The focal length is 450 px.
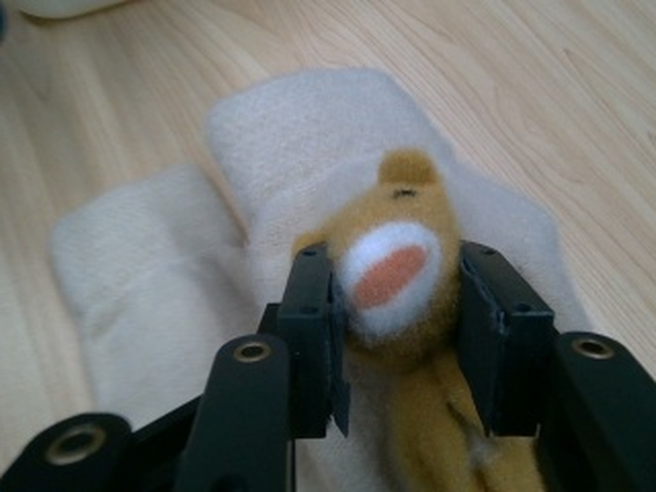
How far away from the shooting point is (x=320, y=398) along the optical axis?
0.07m

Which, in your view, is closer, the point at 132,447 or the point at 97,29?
the point at 132,447

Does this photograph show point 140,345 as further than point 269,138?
Yes

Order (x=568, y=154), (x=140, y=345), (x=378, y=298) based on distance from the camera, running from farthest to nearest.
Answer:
(x=568, y=154) → (x=140, y=345) → (x=378, y=298)

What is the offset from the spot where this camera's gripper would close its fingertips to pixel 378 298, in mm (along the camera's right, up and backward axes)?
(-7, -3, 29)

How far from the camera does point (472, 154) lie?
0.24 metres

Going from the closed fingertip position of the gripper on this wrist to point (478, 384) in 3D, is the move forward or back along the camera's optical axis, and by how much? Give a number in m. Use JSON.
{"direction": "back", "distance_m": 0.035}

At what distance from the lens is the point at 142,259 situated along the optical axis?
192mm

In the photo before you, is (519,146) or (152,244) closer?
(152,244)

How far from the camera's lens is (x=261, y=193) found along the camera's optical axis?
13.1 cm

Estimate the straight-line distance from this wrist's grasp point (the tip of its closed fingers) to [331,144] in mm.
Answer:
46

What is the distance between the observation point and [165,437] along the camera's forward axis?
0.06 metres

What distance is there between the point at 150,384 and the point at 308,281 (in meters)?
0.12

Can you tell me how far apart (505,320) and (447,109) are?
21.2cm

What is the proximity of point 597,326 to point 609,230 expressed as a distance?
0.06 meters

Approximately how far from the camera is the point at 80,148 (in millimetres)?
240

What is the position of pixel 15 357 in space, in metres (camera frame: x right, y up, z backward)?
(-0.131, -0.047, -0.195)

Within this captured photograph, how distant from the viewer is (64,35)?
0.896 feet

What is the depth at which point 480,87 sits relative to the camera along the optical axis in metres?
0.26

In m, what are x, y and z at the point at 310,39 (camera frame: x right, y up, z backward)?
(-0.010, 0.128, -0.277)

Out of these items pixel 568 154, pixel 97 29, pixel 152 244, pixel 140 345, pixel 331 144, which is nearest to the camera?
pixel 331 144

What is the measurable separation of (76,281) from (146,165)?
7.4 cm

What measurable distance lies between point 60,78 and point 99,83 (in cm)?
2.2

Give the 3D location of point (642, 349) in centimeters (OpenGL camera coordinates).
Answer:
(14.8, -4.9, -19.9)

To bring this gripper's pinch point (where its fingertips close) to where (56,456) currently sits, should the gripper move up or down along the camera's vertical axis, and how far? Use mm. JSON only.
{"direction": "down", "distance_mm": 18}

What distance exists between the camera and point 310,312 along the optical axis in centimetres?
7.2
